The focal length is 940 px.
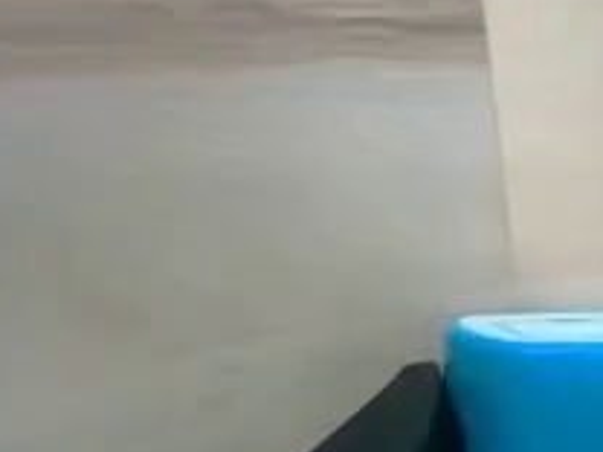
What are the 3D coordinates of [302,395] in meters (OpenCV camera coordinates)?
(0.001, 0.022, 0.126)

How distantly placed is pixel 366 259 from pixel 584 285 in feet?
0.103

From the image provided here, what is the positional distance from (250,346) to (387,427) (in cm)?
4.0

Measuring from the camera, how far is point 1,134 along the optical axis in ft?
0.396

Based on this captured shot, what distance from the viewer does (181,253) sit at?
12.4 cm

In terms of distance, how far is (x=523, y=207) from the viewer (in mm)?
130

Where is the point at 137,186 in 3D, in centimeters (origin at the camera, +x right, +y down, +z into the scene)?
(-1.9, -0.5, 12.3)

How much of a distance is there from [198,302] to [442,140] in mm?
38

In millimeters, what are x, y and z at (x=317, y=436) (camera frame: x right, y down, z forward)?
(3, 28, 126)

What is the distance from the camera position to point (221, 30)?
0.124 m

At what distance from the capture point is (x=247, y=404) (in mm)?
125

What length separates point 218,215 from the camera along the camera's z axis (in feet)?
0.407

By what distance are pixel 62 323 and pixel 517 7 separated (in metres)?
0.072

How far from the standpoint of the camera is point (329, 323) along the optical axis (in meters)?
0.126

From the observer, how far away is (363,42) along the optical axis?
0.127 m

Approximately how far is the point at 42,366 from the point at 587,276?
0.235 feet

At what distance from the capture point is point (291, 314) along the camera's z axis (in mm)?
126
